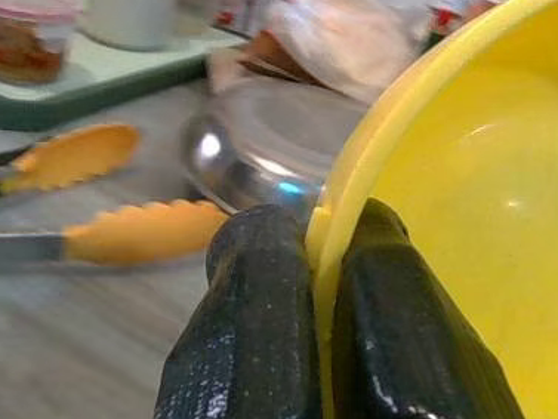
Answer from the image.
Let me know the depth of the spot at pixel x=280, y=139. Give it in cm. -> 35.2
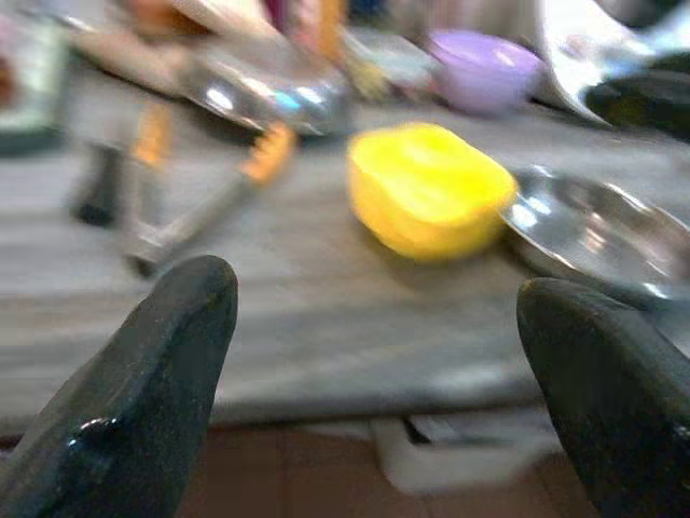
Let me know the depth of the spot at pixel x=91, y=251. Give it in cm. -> 25.0
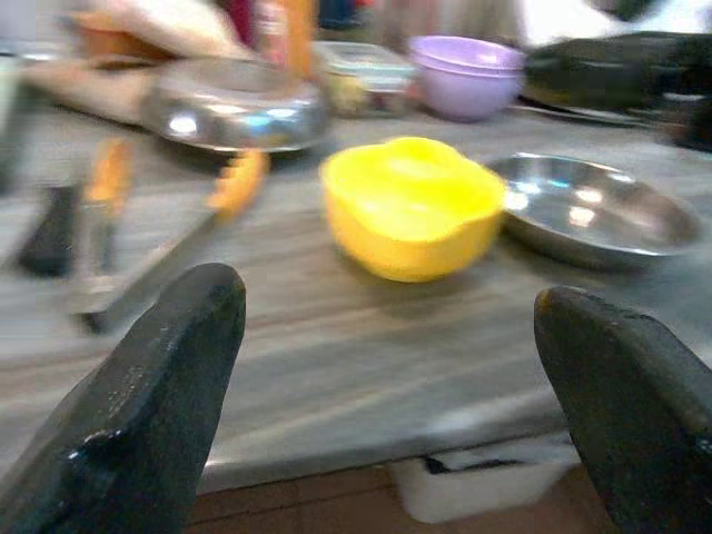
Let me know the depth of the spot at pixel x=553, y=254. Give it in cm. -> 29.2
